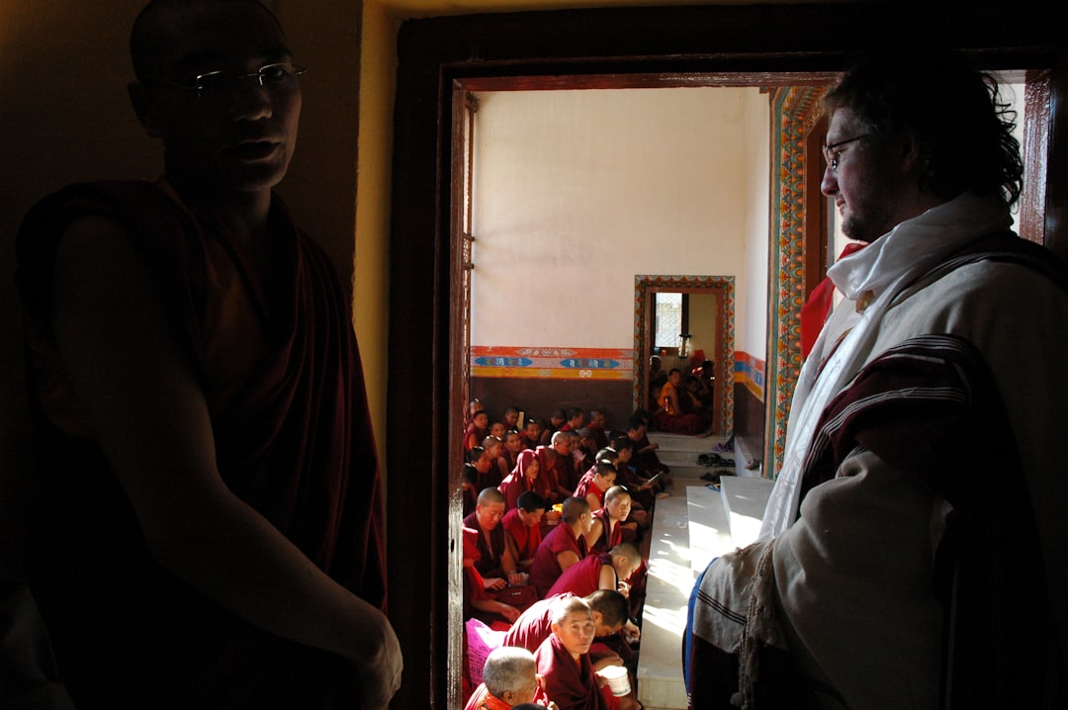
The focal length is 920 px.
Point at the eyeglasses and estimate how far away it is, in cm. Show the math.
Pixel: (234, 80)
Endpoints: (155, 80), (307, 71)
Apparent span = sqrt((307 - 155)^2 + (80 - 71)^2) = 152 px
True span: about 14.1 cm
Distance from the camera = focal length * true span / apparent span = 920 * 14.1 / 152 = 85.3 cm
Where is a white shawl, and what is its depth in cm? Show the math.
Pixel: (863, 330)
Endpoints: (760, 538), (965, 192)
Apparent span = sqrt((965 - 760)^2 + (538 - 192)^2) = 402 px
True span: about 47.2 cm
Distance from the camera = focal length * true span / apparent span = 920 * 47.2 / 402 = 108.0 cm
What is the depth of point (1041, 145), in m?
1.161
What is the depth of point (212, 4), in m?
0.852
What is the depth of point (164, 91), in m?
0.856
